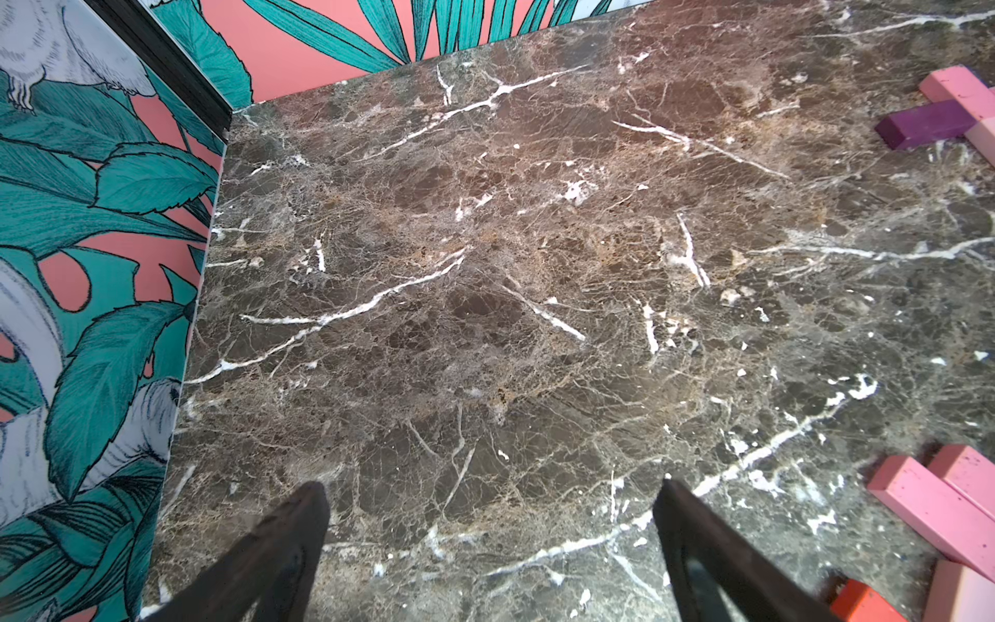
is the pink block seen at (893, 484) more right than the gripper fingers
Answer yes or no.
yes
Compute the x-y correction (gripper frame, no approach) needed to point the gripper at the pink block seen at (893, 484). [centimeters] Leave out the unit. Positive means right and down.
(25.1, 10.5)
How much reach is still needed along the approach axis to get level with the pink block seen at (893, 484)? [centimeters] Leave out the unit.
8.2
